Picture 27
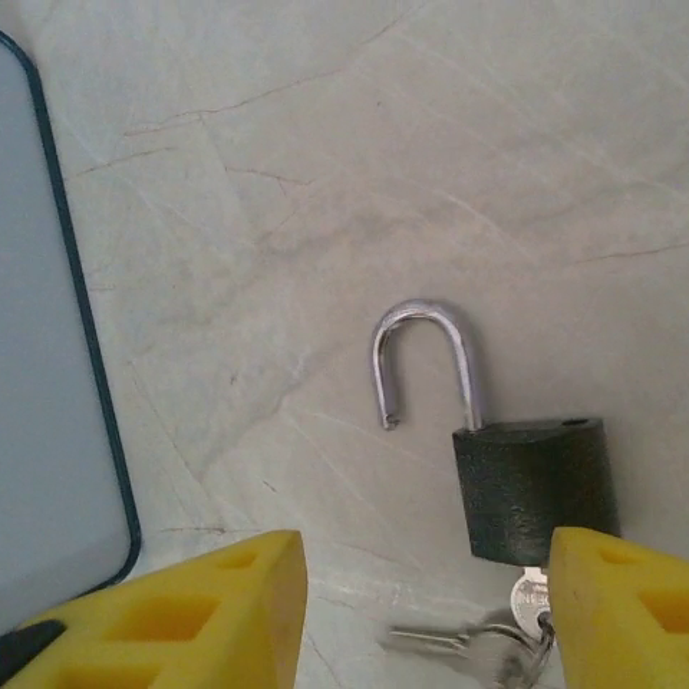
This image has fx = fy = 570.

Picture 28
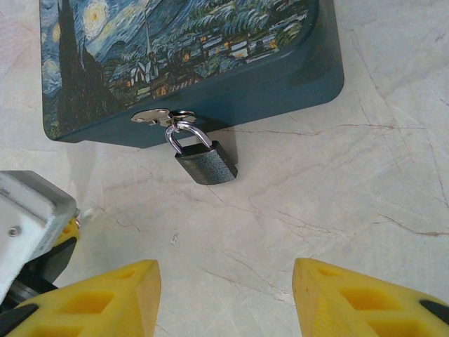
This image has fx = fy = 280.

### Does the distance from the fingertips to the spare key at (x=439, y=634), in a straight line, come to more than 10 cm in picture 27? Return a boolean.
False

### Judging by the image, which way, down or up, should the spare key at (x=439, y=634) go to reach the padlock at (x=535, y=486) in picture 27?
up

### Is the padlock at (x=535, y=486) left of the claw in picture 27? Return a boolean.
False

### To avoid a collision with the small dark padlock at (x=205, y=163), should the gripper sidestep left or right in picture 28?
right

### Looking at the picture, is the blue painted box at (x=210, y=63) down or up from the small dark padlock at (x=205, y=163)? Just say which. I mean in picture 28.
up

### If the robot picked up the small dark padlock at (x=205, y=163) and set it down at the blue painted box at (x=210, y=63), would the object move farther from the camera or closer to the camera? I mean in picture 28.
closer

